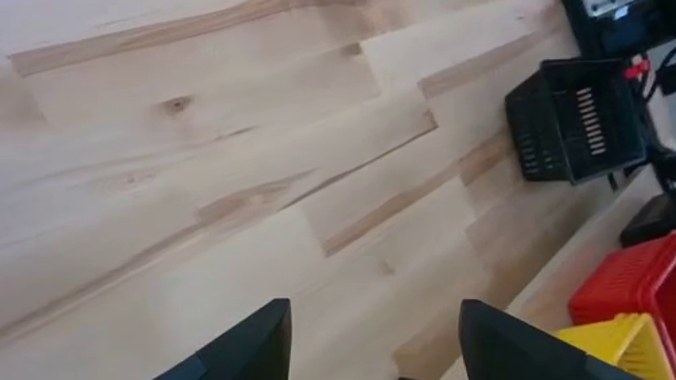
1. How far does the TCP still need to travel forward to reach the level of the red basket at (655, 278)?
7.6 inches.
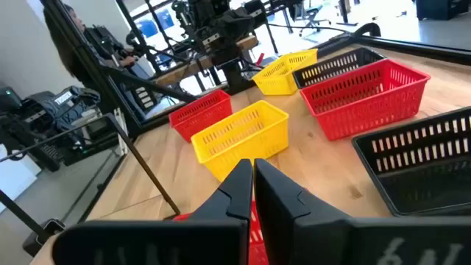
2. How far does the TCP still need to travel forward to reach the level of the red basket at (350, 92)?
13.6 inches.
